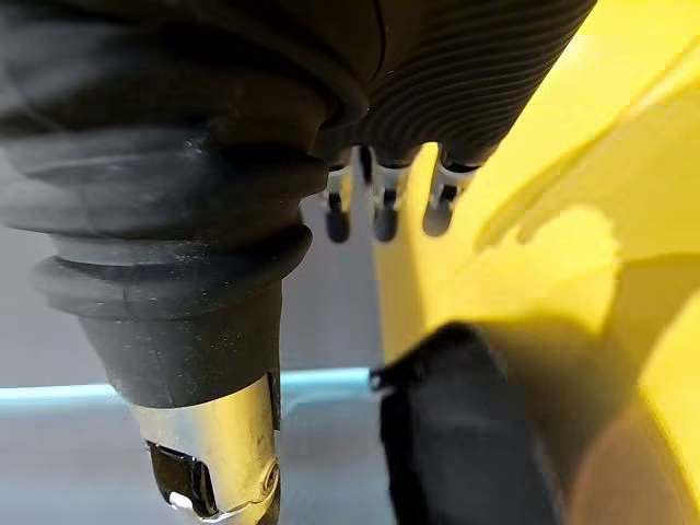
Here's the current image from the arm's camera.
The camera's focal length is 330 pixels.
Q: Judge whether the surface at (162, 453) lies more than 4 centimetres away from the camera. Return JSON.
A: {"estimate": true}
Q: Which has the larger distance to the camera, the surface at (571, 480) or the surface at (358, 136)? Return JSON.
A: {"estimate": "surface at (571, 480)"}
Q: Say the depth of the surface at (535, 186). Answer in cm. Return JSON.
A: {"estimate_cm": 18.5}
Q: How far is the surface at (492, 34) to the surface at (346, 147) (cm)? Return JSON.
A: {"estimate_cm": 5.2}
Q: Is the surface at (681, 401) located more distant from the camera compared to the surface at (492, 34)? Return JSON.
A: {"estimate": true}
